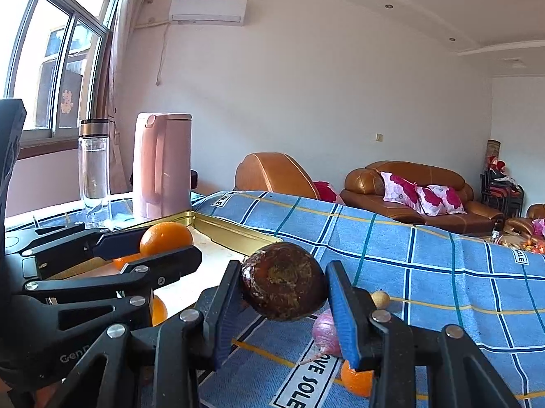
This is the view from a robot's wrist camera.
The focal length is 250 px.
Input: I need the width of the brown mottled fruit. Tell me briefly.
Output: I'd estimate 37 mm.
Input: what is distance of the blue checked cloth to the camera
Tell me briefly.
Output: Depth: 345 mm.
